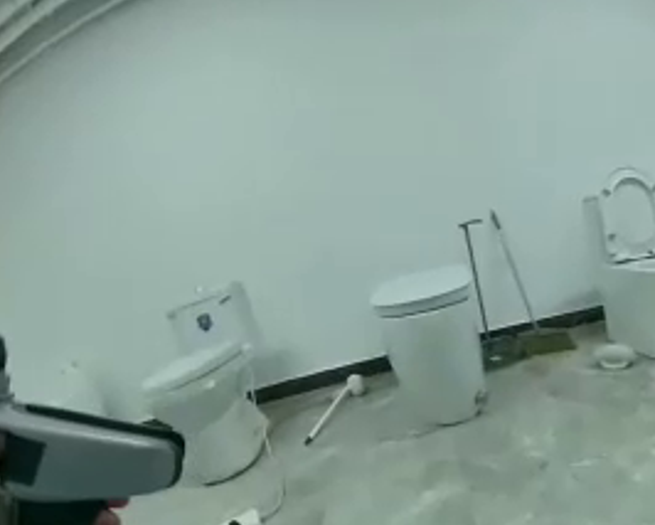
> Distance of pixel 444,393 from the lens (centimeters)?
112.3 centimetres
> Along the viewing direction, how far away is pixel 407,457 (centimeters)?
94.3 centimetres
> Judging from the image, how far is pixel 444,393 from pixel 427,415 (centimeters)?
12.1 centimetres
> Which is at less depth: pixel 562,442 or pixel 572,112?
pixel 562,442
